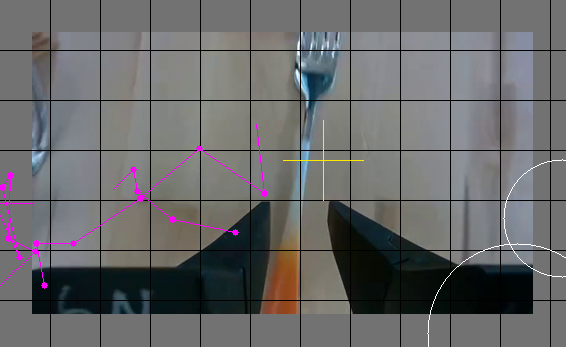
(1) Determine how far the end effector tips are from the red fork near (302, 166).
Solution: 28 mm
